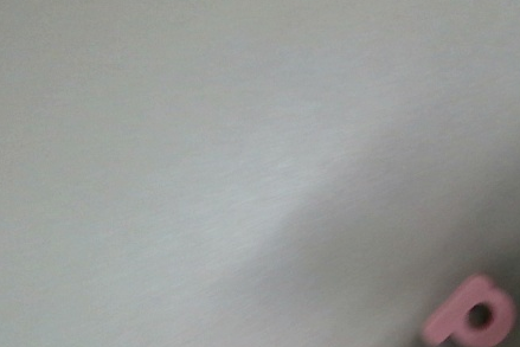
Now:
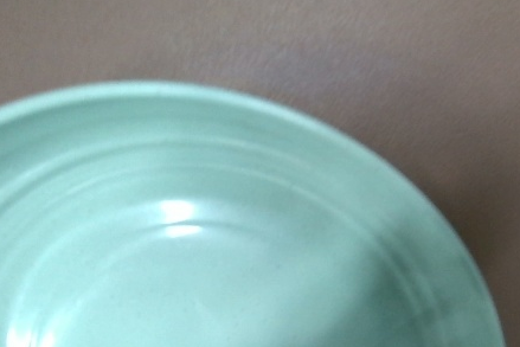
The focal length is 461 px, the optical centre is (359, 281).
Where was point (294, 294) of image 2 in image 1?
out of view
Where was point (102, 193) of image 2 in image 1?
out of view
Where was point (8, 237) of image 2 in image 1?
out of view
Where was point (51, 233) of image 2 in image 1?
out of view
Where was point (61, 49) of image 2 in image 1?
out of view
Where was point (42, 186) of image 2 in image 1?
out of view
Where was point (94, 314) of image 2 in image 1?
out of view
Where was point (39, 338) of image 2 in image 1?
out of view
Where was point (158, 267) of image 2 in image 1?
out of view
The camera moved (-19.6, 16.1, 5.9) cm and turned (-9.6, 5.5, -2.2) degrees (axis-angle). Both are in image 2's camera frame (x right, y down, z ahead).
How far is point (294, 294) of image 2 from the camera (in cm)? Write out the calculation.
In image 1: out of view, so can't triangulate
Depth ≈ 15.0 cm
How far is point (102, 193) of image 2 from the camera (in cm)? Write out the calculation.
In image 1: out of view, so can't triangulate
Depth ≈ 13.3 cm
